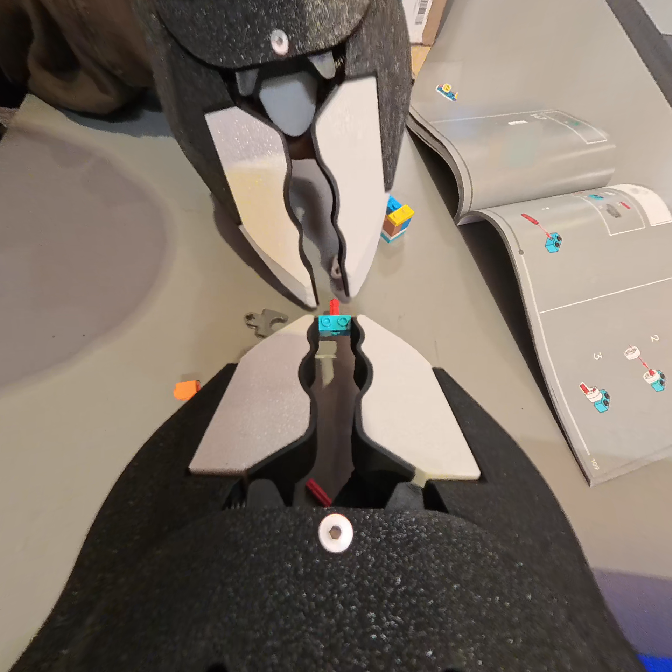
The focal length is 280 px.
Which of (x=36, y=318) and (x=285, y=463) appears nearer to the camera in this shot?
(x=285, y=463)

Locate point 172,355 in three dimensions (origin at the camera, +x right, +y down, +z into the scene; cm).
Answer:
(-9.1, 1.1, 15.6)

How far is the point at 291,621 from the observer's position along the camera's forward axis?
0.133ft

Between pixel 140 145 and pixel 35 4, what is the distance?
0.245 feet

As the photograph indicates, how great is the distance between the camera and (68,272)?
0.167 metres

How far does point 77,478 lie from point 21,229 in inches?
6.17

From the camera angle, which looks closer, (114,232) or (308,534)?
(308,534)

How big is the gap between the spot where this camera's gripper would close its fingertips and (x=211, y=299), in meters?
0.080

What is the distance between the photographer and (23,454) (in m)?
0.134

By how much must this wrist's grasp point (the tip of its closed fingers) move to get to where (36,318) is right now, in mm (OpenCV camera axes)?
(-166, -2, 11)

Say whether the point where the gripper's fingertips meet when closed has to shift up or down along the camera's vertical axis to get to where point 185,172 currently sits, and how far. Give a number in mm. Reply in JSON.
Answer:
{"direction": "up", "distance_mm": 108}

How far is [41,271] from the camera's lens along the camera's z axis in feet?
0.543

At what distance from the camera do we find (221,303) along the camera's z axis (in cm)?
16.9

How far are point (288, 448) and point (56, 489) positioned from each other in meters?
0.140

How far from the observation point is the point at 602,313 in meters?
0.173

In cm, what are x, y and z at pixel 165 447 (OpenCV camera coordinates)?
(-4.1, 2.7, 6.8)

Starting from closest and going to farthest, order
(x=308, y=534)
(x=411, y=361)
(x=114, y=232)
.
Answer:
(x=308, y=534), (x=411, y=361), (x=114, y=232)

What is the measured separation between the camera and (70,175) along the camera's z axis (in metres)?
0.190

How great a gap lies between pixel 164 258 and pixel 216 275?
0.112 feet

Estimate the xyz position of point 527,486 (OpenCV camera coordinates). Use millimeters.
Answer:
(42, 33, 62)

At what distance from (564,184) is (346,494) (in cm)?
26.1

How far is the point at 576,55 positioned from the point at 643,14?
154mm

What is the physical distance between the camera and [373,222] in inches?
5.26

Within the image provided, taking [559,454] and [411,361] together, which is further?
[559,454]

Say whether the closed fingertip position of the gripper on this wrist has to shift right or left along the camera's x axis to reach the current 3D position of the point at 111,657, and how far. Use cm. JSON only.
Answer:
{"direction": "left", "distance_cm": 2.9}

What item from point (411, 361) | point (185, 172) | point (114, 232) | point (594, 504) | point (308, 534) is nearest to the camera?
point (308, 534)

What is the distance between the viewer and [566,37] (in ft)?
1.010
